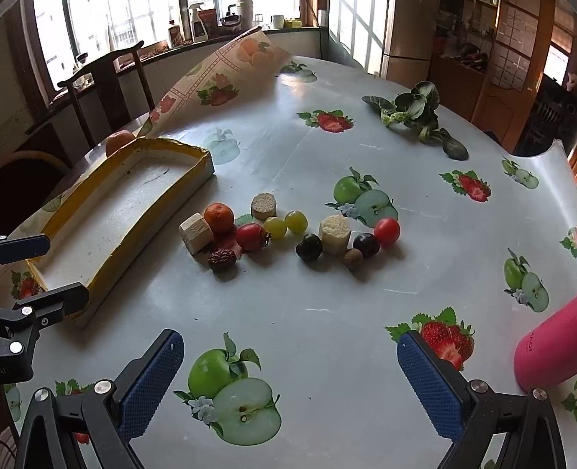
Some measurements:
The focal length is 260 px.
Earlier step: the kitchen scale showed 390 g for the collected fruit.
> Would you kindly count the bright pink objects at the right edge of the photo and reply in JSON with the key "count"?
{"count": 1}
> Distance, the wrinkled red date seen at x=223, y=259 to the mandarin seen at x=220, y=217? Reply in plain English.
I'd say 51 mm.
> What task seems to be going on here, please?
The gripper seems to be about to pick up the small food items on the table, perhaps to put them in the tray.
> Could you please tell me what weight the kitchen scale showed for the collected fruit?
The kitchen scale showed 390 g.
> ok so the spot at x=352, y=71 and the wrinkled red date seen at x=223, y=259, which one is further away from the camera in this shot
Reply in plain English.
It's the spot at x=352, y=71.
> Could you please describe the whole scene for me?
A table with a pale cover printed with fruit stands in a room with windows and wooden chairs. A group of small round fruits and pale cut pieces lies in the middle, with a shallow tray to the left and a leafy green vegetable towards the back. Black gripper parts show along the bottom and left edges, and a bright pink object is at the right.
